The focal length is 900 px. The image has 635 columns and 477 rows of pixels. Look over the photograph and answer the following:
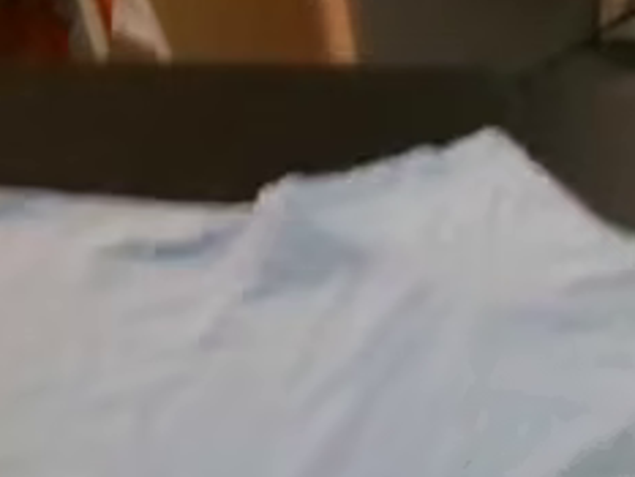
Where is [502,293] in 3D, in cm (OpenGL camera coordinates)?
(9.7, -2.8, -46.2)

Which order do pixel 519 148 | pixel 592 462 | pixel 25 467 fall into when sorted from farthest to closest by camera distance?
pixel 519 148
pixel 25 467
pixel 592 462

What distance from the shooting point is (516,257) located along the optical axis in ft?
1.594

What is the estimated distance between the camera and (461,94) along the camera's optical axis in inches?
27.61

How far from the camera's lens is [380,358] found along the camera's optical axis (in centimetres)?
43.6

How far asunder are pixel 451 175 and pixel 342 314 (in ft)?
0.446

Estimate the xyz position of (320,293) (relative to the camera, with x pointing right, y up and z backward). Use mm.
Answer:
(3, -30, -490)

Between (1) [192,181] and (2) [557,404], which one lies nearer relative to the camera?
(2) [557,404]

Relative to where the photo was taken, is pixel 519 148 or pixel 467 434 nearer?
pixel 467 434

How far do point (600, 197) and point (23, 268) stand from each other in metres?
0.347

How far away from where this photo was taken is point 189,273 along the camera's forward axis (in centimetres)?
52.6

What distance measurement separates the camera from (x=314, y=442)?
39.9 cm

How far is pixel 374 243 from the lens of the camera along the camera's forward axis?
51.7 cm

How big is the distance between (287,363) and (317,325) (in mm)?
31

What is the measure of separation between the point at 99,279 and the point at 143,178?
13.3 cm

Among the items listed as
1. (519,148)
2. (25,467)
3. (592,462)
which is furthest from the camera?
(519,148)

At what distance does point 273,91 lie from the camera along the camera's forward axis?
2.470 ft

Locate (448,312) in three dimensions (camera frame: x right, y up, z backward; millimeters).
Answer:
(68, -38, -455)

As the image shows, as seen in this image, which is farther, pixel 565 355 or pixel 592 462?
pixel 565 355

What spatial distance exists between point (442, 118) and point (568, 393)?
318 mm

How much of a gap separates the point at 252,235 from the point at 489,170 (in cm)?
15.0

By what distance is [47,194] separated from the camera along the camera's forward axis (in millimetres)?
642

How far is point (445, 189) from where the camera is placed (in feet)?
1.800
